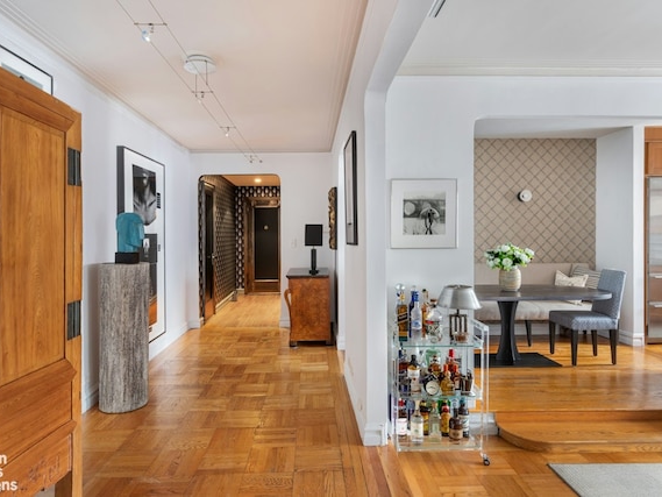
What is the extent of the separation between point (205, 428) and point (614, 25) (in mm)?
3673

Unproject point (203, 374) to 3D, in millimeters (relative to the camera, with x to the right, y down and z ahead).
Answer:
(-1239, 1218, 4350)

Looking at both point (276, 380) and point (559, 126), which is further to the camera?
point (559, 126)

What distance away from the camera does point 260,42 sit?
2.90m

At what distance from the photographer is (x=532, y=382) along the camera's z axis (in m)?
3.64

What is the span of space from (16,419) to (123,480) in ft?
4.19

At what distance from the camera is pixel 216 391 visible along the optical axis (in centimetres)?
384

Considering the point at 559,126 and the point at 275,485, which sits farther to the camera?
the point at 559,126

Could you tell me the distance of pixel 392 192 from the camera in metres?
3.12

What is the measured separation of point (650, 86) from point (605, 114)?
15.6 inches

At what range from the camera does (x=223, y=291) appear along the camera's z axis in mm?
8946

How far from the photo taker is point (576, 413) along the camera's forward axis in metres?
3.06

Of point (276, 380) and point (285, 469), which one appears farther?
point (276, 380)

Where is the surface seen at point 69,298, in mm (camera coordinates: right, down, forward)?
(-971, 186, 1674)

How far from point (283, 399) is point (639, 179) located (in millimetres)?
4650

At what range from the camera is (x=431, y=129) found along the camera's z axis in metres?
3.13

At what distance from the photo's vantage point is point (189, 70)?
329cm

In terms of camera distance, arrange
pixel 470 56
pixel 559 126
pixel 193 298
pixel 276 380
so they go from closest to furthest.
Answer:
1. pixel 470 56
2. pixel 276 380
3. pixel 559 126
4. pixel 193 298

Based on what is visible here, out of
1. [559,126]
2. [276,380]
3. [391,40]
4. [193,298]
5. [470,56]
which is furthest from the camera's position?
[193,298]

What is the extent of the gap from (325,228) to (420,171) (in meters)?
3.51

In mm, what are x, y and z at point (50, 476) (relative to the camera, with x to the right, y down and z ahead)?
(-964, 785, 1552)

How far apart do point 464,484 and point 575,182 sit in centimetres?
453

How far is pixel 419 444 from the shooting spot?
2.76 metres
